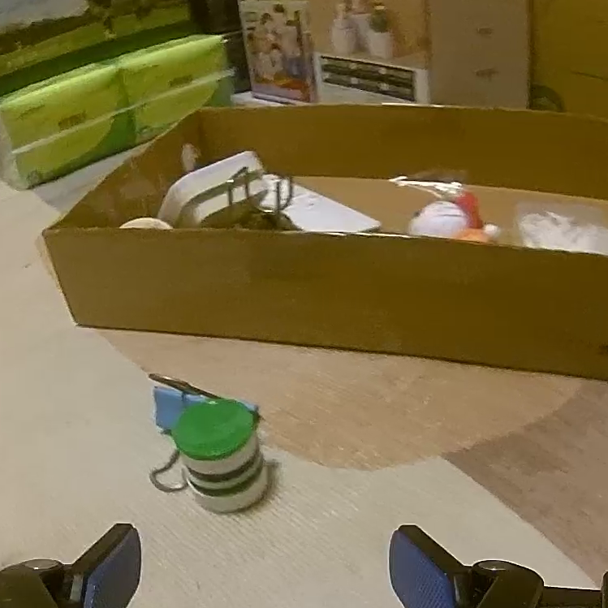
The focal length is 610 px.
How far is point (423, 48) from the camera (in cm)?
36.8
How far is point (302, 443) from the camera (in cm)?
25.9
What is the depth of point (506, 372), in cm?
27.4
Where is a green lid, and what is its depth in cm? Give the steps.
Location: (217, 429)
Edges: (172, 430), (254, 430)
Apparent size = 254 − 172 = 82 px
Physical size ≈ 3.1 cm
Distance = focal length × physical size / apparent size = 610 × 3.1 / 82 = 23.1 cm
